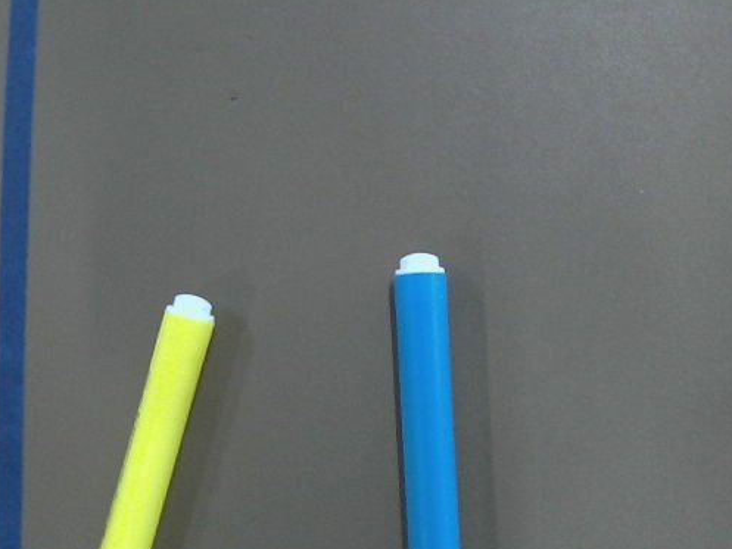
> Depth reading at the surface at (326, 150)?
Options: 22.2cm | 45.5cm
22.2cm
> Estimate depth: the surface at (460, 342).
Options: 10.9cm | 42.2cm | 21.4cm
21.4cm
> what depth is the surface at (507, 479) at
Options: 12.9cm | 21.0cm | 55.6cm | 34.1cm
21.0cm
